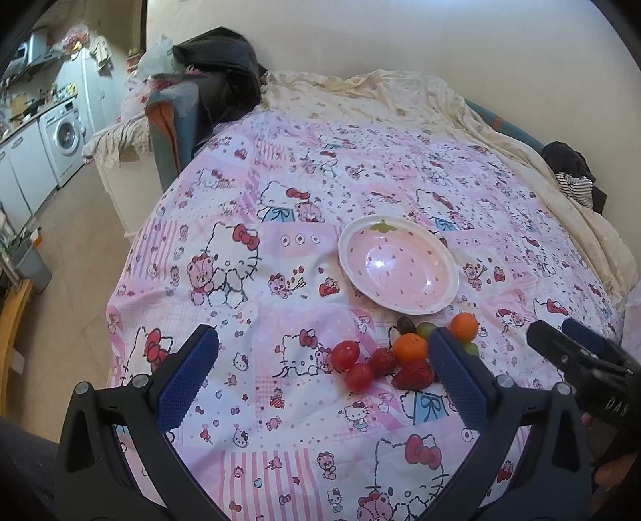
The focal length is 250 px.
Please tell me the depth of the spot at (284, 318) as seen from the camera. Use cm.
Answer: 27.3
Need to know if the spot at (131, 198) is further from the camera than the spot at (327, 469).
Answer: Yes.
Compute the depth of the spot at (272, 327) in camera coordinates. Use cm.
Answer: 26.3
Which has the larger depth value, the spot at (257, 307) or the spot at (403, 119)?
Answer: spot at (403, 119)
I'd like the distance from the camera to the spot at (342, 377). Use cm.
Answer: 24.4
